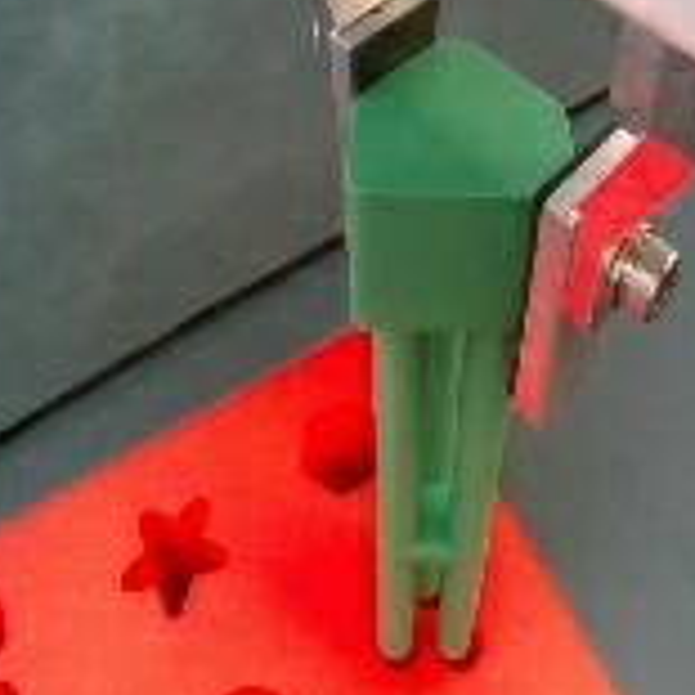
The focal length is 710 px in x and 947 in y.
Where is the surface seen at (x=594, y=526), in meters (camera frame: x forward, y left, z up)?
(0.303, -0.111, -0.060)

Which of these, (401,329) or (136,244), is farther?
(136,244)

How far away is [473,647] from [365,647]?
0.123 feet

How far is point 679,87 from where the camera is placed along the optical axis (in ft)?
0.320

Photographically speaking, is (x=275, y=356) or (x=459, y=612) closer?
(x=459, y=612)

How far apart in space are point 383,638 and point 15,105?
0.865 feet

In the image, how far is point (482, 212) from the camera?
0.124m

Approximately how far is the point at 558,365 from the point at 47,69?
0.307 m

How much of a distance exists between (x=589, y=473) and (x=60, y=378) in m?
0.262

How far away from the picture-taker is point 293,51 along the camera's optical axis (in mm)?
398

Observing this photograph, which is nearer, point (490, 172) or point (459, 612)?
point (490, 172)

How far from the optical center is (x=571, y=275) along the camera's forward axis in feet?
0.382

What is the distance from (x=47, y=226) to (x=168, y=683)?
198mm

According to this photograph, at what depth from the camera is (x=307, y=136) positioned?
404 millimetres

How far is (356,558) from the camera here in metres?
0.251

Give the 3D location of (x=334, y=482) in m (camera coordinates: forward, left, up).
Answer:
(0.313, 0.006, -0.045)

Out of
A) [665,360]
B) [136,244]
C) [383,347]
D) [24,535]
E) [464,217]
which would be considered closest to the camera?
[464,217]

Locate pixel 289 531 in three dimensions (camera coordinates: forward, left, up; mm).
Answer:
(259, 21, -51)

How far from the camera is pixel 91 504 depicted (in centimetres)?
27.3

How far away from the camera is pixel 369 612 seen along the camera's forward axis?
240mm

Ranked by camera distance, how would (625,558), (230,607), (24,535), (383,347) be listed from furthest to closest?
(625,558)
(24,535)
(230,607)
(383,347)

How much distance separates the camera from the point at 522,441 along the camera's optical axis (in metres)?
0.329

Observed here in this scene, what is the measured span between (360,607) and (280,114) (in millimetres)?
229
